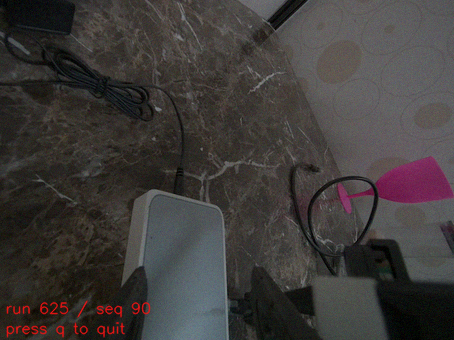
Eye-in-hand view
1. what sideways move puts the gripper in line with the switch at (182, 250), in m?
0.010 m to the left
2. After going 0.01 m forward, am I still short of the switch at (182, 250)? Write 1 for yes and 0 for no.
1
